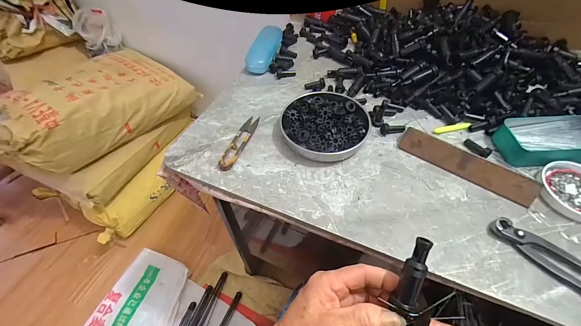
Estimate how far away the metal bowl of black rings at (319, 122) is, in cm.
44.3
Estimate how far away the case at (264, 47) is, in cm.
58.6
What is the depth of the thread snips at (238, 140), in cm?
43.6
